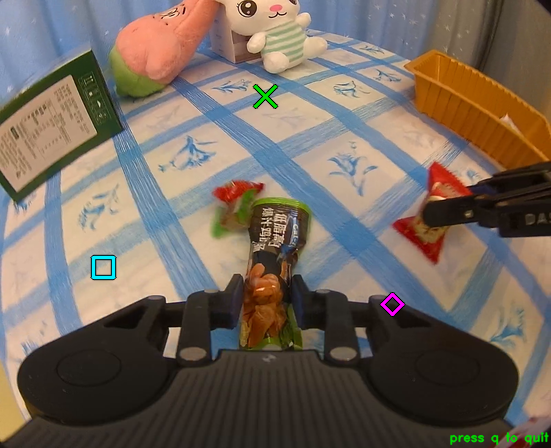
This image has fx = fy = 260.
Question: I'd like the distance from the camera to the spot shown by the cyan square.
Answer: ~0.181 m.

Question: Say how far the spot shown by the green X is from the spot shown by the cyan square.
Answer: ~0.282 m.

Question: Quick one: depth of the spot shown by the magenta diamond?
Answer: ~0.085 m.

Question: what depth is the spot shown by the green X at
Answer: ~0.319 m.

